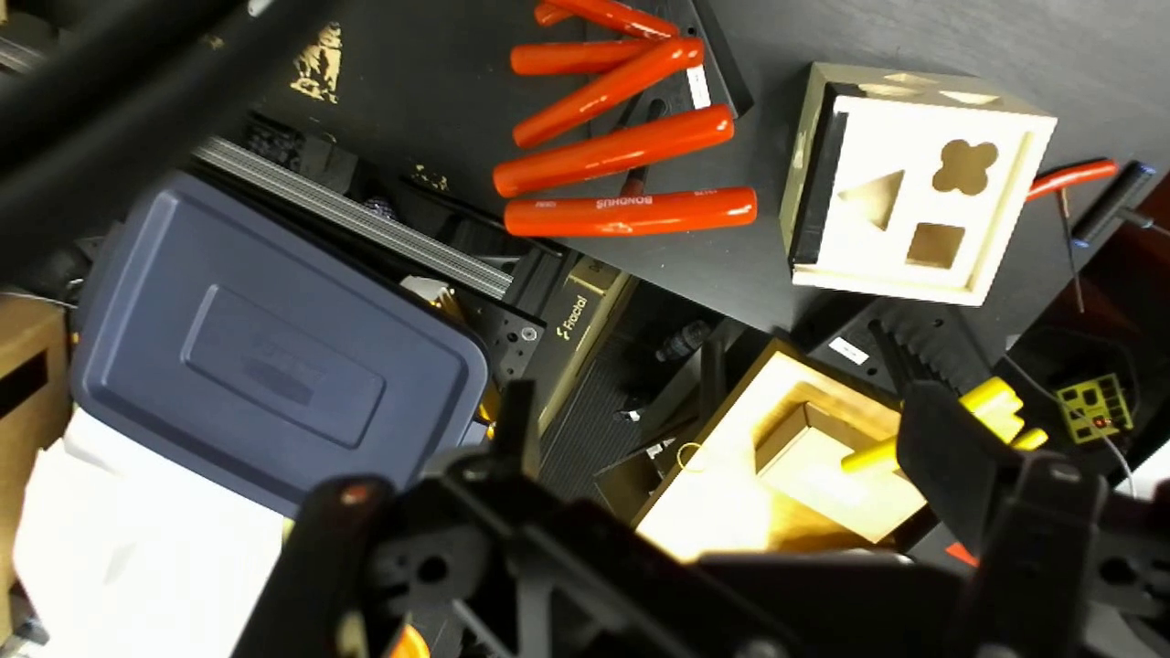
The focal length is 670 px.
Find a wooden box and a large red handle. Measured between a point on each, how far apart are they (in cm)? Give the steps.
Wooden box: at (920, 147), depth: about 46.0 cm
Large red handle: at (635, 147), depth: about 34.3 cm
Offset in the image plane: about 20.5 cm
Depth offset = 46.0 - 34.3 = 11.7 cm
Total distance = sqrt(offset in the image plane^2 + depth offset^2) = sqrt(20.5^2 + 11.7^2) = 23.6 cm
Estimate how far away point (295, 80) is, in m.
0.652
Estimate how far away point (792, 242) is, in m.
0.540
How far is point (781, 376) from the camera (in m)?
0.701
